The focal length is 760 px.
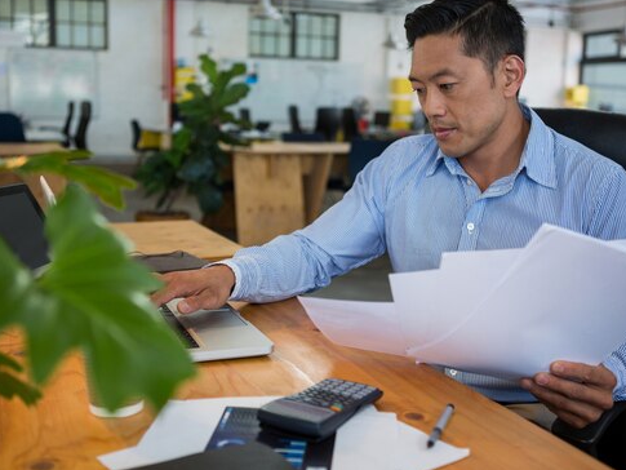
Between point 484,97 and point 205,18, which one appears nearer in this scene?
point 484,97

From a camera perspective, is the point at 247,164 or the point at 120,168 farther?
the point at 120,168

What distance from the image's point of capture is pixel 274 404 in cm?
90

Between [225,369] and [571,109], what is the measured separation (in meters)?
1.04

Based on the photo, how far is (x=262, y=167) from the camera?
5726 mm

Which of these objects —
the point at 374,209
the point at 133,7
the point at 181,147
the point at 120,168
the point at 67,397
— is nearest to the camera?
the point at 67,397

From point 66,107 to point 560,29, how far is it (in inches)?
399

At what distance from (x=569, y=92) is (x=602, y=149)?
14.7 m

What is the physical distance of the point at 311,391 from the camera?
3.18 ft

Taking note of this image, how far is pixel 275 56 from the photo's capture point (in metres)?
14.5

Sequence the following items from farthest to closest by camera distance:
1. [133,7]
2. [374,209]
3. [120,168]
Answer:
[133,7] → [120,168] → [374,209]

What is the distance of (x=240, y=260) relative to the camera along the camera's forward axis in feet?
4.72

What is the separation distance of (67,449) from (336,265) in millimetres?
877

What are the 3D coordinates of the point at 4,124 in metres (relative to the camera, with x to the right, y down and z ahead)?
(-3.05, -1.09, 7.56)

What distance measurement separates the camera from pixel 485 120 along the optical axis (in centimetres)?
150

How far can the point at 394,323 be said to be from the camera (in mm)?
1072

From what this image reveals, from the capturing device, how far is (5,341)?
4.04 feet

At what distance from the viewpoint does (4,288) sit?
39 cm

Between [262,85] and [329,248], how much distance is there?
43.2 feet

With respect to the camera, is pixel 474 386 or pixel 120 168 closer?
pixel 474 386

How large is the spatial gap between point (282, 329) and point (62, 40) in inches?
509

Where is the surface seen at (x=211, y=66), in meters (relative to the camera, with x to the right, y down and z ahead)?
(-0.68, -1.12, 5.09)

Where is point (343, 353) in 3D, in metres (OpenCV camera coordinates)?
(0.05, 0.19, 1.22)
